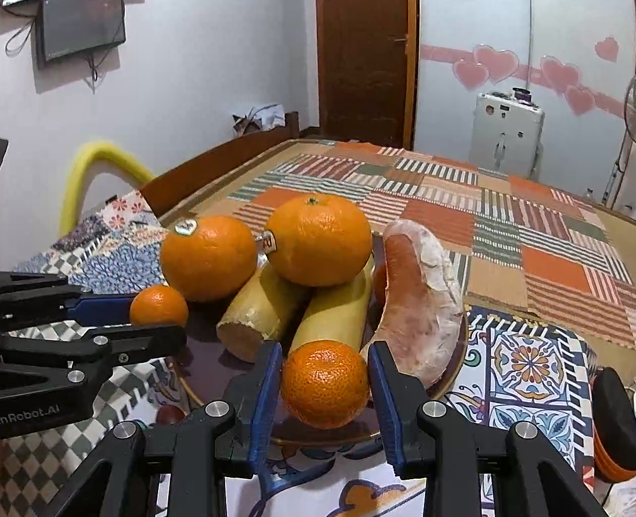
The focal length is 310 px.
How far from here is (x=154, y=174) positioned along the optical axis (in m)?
1.381

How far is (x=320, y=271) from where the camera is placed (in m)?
0.168

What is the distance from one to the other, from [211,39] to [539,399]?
6.602ft

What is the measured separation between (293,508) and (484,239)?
68.6cm

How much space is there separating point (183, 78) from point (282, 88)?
1.051 metres

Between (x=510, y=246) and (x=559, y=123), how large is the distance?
4.886 ft

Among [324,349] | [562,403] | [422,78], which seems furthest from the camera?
[422,78]

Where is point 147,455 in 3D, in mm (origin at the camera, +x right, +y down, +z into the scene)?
(-44, 49, 58)

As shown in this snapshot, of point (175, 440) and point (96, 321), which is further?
point (96, 321)

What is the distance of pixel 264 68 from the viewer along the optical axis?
1.950m

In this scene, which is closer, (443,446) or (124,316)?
(443,446)

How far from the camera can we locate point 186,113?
1.453 meters

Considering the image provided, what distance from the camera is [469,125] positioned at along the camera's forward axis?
1681 mm

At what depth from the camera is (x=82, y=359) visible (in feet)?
0.301

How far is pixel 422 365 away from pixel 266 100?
2.343m

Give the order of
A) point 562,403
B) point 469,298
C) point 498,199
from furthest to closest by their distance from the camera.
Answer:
point 498,199, point 469,298, point 562,403

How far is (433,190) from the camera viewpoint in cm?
86.7

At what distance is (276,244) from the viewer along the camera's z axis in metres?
0.167

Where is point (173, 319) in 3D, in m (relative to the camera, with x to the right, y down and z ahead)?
(-0.076, 0.031, 0.149)

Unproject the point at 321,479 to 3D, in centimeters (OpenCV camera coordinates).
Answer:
(0.1, 11.1, 12.8)

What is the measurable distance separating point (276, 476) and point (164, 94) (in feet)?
5.451

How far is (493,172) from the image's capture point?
1033 mm

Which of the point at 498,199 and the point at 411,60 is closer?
the point at 498,199
